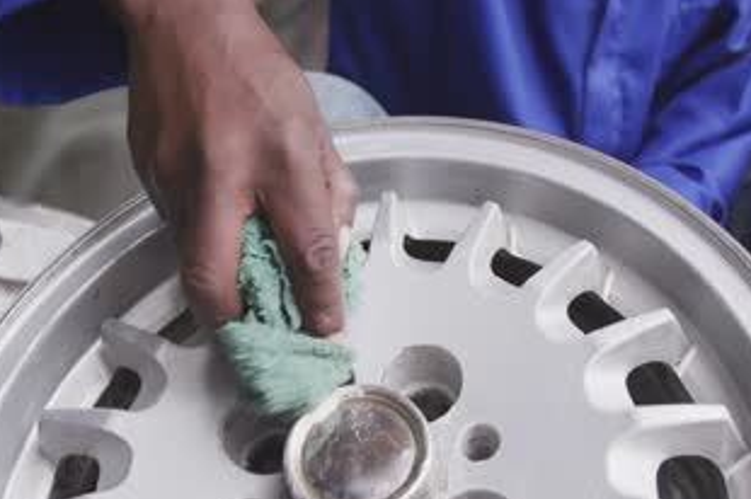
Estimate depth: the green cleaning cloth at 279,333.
About 0.793 m from the camera.
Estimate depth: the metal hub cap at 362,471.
About 0.762 m from the camera.
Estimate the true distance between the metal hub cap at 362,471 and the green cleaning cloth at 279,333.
About 0.072 m, straight-line.
